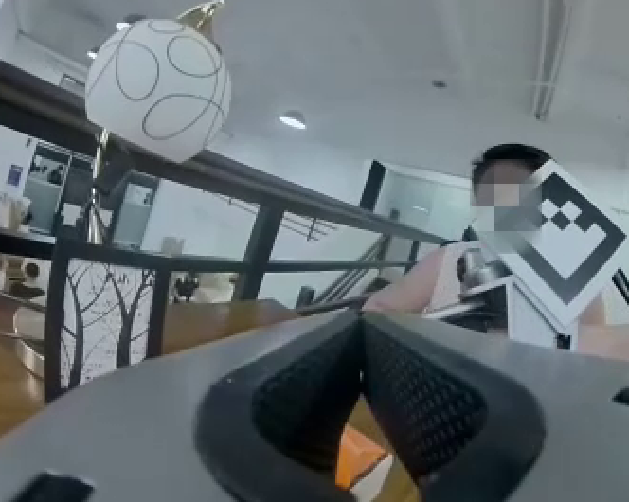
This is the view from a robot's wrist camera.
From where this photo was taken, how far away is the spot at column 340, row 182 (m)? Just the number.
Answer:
5.18
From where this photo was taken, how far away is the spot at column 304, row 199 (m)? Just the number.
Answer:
0.76
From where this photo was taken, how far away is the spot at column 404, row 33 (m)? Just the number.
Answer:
2.55
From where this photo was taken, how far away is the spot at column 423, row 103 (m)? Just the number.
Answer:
3.89
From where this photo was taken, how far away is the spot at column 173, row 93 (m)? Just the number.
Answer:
0.18
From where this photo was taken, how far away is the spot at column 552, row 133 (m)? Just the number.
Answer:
2.96
